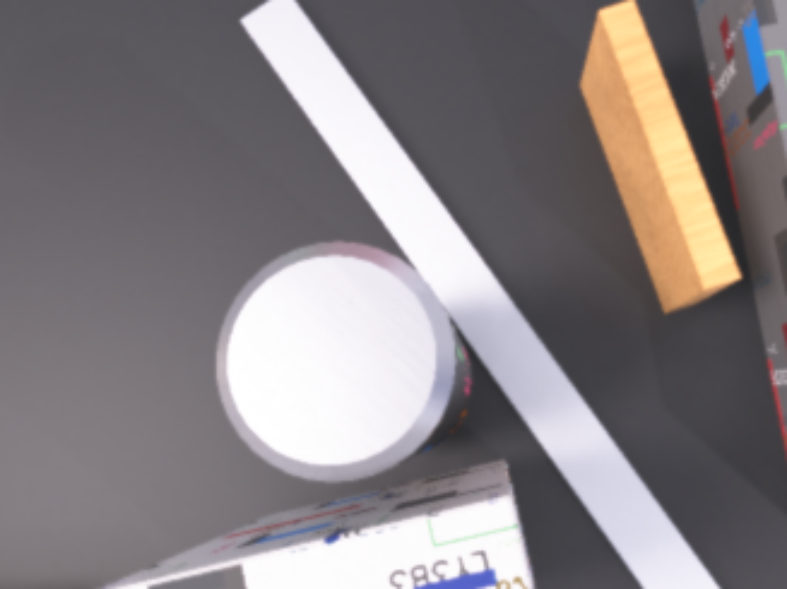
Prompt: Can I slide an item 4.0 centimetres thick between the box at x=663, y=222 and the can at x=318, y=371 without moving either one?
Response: yes

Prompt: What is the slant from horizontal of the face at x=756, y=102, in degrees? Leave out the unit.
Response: 90

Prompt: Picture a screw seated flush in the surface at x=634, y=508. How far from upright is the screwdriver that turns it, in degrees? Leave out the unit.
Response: 0

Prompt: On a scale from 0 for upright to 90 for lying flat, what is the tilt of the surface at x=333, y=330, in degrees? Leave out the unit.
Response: 90

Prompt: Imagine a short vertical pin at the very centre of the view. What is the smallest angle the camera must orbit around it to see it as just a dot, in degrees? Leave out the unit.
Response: 11

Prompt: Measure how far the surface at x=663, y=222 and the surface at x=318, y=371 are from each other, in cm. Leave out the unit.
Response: 13.9

